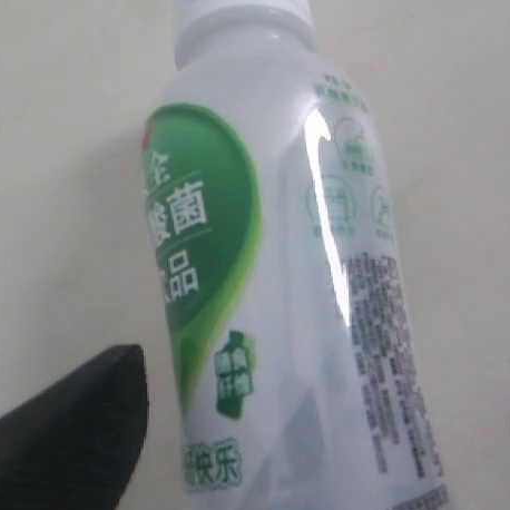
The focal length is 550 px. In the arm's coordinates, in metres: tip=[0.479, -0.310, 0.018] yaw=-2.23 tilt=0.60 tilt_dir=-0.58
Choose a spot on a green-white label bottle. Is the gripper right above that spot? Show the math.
Green-white label bottle: at (278, 278)
Where the gripper would land: (339, 388)
Gap right in the picture ~ -0.012 m
Gap up in the picture ~ 0.021 m
Picture right, in the arm's axes = (cos(yaw), sin(yaw)) = (cos(-2.23), sin(-2.23)) = (-0.612, -0.790)
Picture up, in the arm's axes = (-sin(yaw), cos(yaw)) = (0.790, -0.612)
Move = gap right * picture right + gap up * picture up = -0.012 * (-0.612, -0.790) + 0.021 * (0.790, -0.612) = (0.024, -0.003) m
Target = tip + move = (0.479, -0.310) + (0.024, -0.003) = (0.503, -0.313) m
Distance to move = sqrt(0.024**2 + (-0.003)**2) = 0.024 m
Lined up (within 0.02 m)? 0.024 >= 0.02, so no
